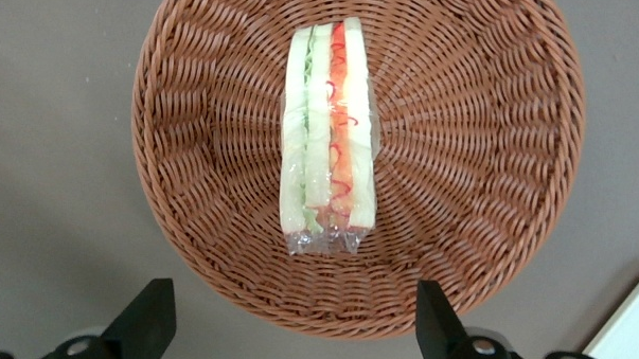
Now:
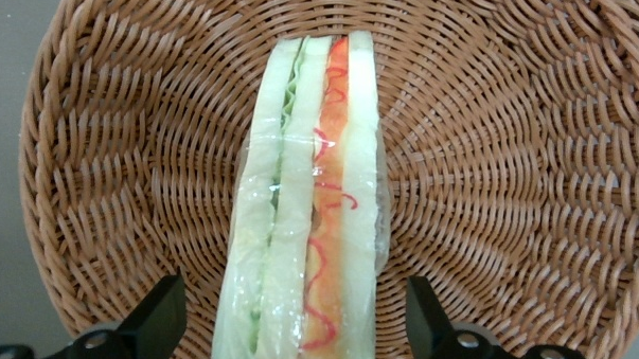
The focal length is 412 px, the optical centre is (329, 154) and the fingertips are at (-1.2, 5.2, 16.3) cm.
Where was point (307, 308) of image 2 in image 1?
[332, 179]
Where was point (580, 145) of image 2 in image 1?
[515, 82]
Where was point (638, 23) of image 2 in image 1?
out of view
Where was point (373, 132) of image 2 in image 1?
[365, 80]
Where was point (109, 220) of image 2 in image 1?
[189, 169]
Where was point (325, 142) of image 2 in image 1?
[334, 88]
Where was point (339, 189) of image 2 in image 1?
[346, 114]
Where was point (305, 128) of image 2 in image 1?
[321, 81]
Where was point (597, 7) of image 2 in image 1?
out of view
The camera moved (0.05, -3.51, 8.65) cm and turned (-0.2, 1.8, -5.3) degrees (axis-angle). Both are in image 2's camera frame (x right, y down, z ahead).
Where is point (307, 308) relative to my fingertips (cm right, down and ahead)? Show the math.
Same point in image 1: (332, 179)
Lens distortion: small
Corrected for the turn = (332, 179) rotated by (0.2, -1.8, 5.3) degrees = (317, 177)
Disparity in y = 177 - 308 = -131 px
Pixels from centre = 177 - 154 = 23 px
Depth = (focal length × move down - pixels from centre × move ahead) / disparity = (412 × (-3.51) - 23 × 8.65) / (-131) = (-1446.12 - 198.95) / (-131) = -1645.07 / (-131) = 12.6 cm
Right of the camera = (x - centre x) × depth / focal length = (307 - 329) × 12.6 / 412 = -0.7 cm
Down from the camera = (y - centre y) × depth / focal length = (308 - 154) × 12.6 / 412 = 4.7 cm
Offset = (right, down, depth) - fingertips = (-0.7, 4.7, 12.6) - (-1.2, 5.2, 16.3) = (0.5, -0.5, -3.7) cm
Between the fingers? maybe
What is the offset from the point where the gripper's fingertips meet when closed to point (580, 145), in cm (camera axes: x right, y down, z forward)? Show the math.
Same point in image 1: (515, 82)
Lens distortion: small
Corrected for the turn = (515, 82) rotated by (0.2, -1.8, 5.3) degrees = (506, 98)
Disparity in x = 506 - 580 = -74 px
Pixels from centre = 506 - 329 = 177 px
Depth = (focal length × move right - pixels from centre × move ahead) / disparity = (412 × 0.05 - 177 × 8.65) / (-74) = (20.6 - 1531.05) / (-74) = -1510.45 / (-74) = 20.4 cm
Right of the camera = (x - centre x) × depth / focal length = (580 - 329) × 20.4 / 412 = 12.4 cm
Down from the camera = (y - centre y) × depth / focal length = (145 - 154) × 20.4 / 412 = -0.4 cm
Offset = (right, down, depth) - fingertips = (12.4, -0.4, 20.4) - (-1.2, 5.2, 16.3) = (13.6, -5.6, 4.1) cm
Between the fingers? no
